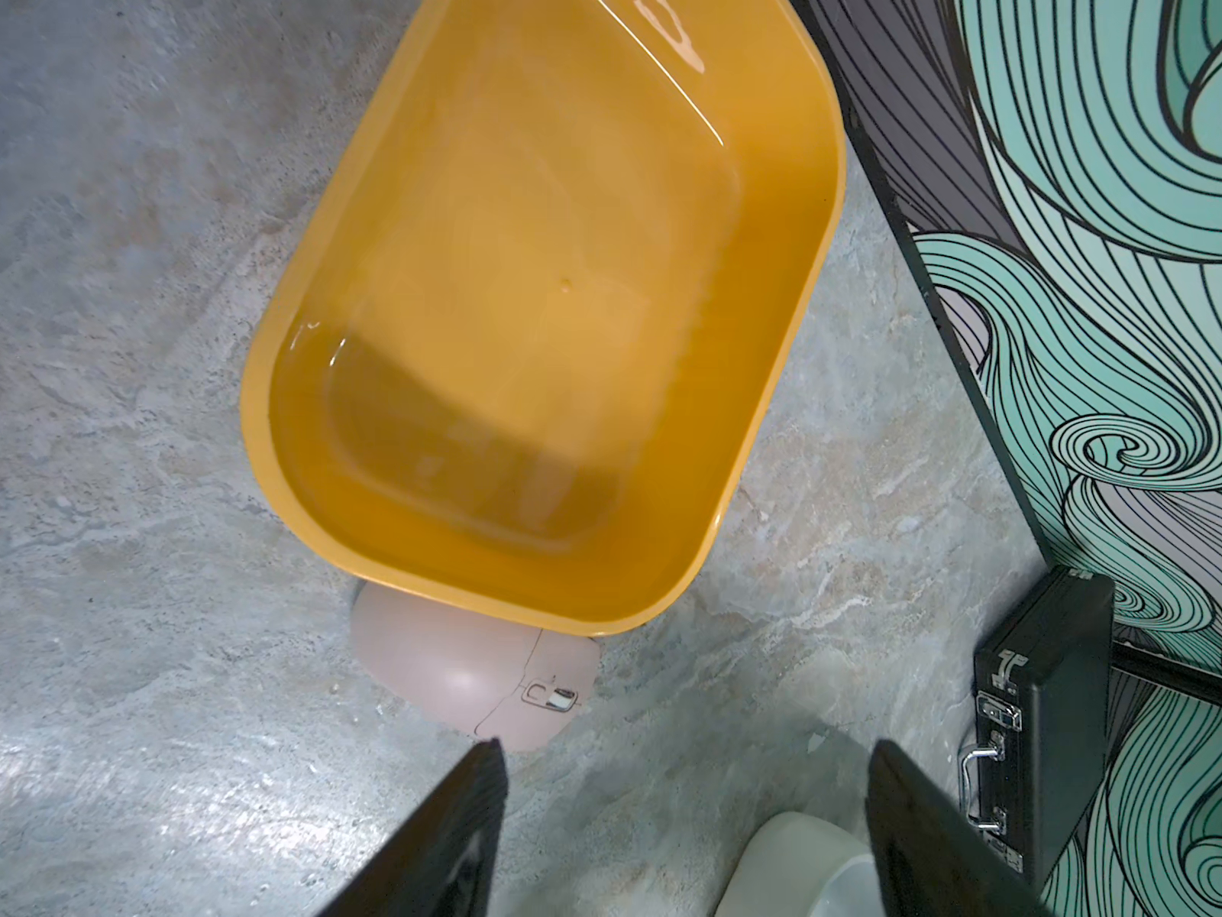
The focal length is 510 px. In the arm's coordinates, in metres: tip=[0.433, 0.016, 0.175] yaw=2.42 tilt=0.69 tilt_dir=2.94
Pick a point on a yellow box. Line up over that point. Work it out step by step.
Yellow box: at (547, 316)
Where the gripper would land: (513, 588)
Error right in the image ≈ 0.038 m
Error up in the image ≈ 0.093 m
Image right, in the arm's axes = (cos(yaw), sin(yaw)) = (cos(2.42), sin(2.42)) = (-0.751, 0.661)
Image up, in the arm's axes = (-sin(yaw), cos(yaw)) = (-0.661, -0.751)
Move = error right × image right + error up × image up = 0.038 × (-0.751, 0.661) + 0.093 × (-0.661, -0.751) = (-0.090, -0.045) m
New position = tip + move = (0.433, 0.016) + (-0.090, -0.045) = (0.343, -0.029) m
Distance to move = √((-0.090)² + (-0.045)²) = 0.101 m
Lined up before the move (within 0.02 m)? 0.101 ≥ 0.02, so no
